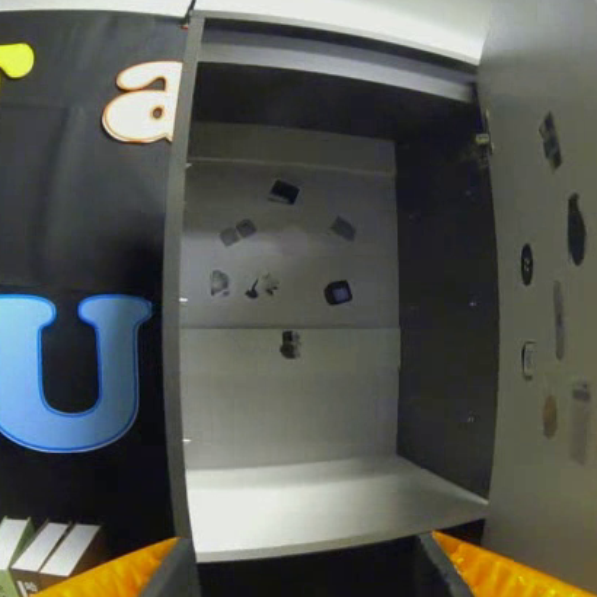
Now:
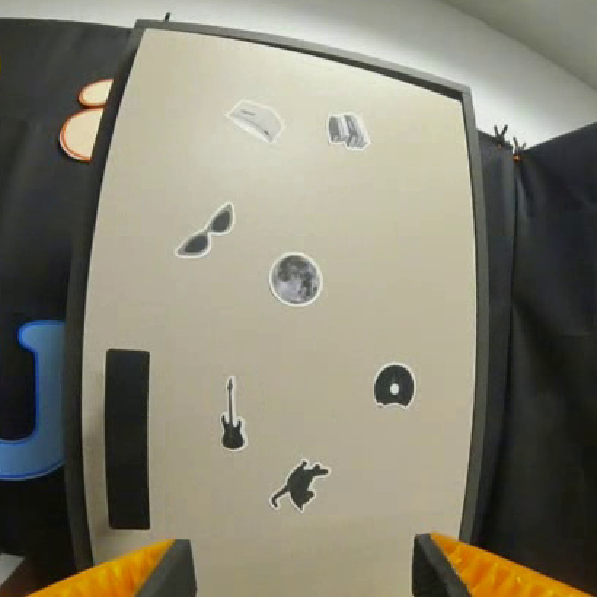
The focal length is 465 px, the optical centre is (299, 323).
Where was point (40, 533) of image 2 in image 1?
[110, 501]
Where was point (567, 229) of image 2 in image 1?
hidden
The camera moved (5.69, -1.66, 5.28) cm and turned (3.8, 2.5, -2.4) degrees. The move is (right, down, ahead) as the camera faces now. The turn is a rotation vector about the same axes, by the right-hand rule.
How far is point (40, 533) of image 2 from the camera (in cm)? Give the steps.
Same point in image 1: (110, 501)
Lens distortion: too large to triangulate
Depth by eye ≈ 67.7 cm
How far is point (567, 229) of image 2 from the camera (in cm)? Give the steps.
Same point in image 1: hidden, so can't triangulate
Depth by eye ≈ 116.6 cm
